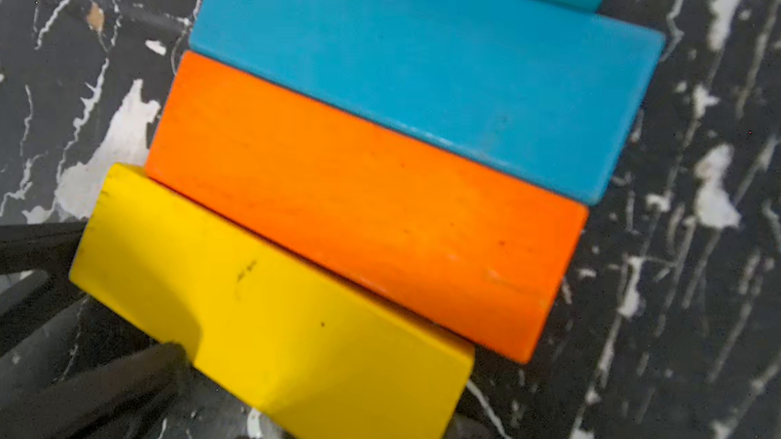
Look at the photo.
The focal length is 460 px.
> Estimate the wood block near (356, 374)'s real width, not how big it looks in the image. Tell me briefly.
I'd say 3 cm.
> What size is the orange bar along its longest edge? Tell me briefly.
Roughly 8 cm at its longest.
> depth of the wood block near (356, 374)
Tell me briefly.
Close to 8 cm.
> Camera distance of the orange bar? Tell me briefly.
I'd say 8 cm.
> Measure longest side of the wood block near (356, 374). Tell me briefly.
My estimate is 8 cm.
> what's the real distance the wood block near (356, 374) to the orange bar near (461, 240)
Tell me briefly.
approx 3 cm
